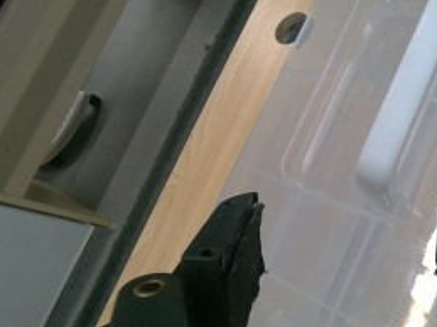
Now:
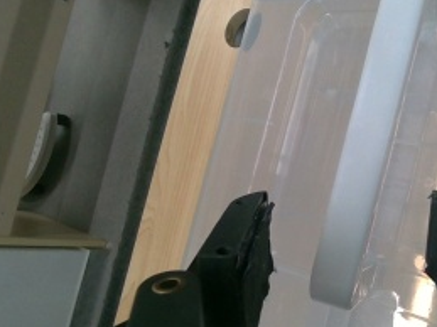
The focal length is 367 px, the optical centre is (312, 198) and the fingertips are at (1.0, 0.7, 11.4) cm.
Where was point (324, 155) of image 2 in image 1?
[351, 149]
